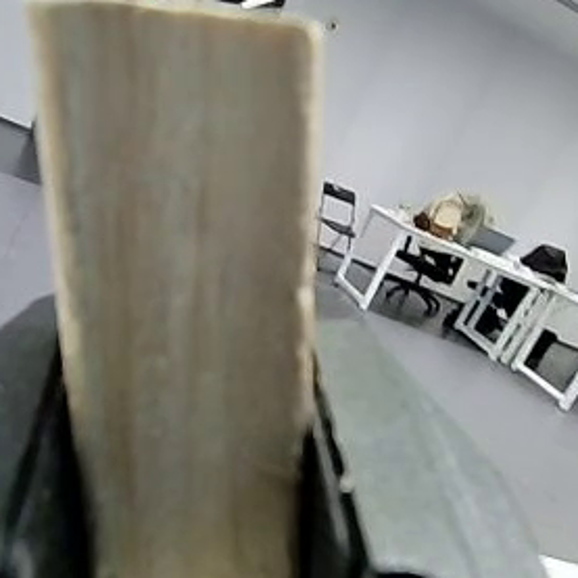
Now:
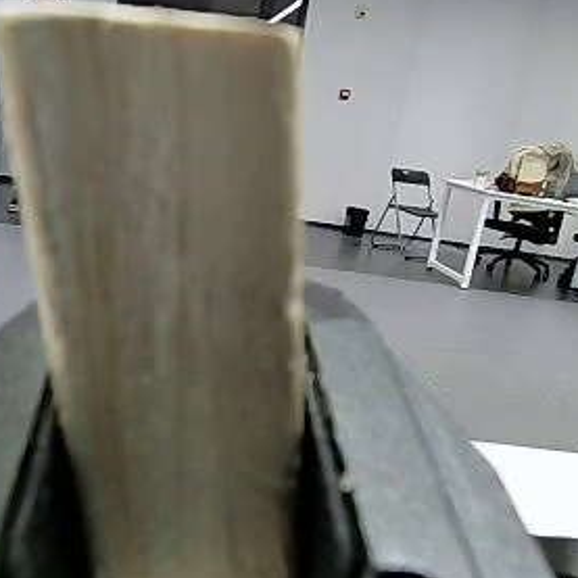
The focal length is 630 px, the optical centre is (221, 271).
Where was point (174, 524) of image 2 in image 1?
moved
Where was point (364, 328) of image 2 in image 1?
on the gripper
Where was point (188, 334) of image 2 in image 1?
moved
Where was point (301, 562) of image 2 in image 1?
on the gripper
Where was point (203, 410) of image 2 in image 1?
moved
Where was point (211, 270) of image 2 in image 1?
moved
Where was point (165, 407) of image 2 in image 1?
moved
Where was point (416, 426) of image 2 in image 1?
on the gripper
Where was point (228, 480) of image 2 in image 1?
moved
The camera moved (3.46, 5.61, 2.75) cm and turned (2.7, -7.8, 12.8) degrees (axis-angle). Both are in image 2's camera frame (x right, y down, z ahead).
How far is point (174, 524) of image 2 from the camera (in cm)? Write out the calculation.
Match in image 1: it moved, so can't triangulate
Depth ~ 6.3 cm
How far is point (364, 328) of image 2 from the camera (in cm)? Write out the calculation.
Match in image 1: it moves with the camera, so can't triangulate
Depth ~ 6.9 cm
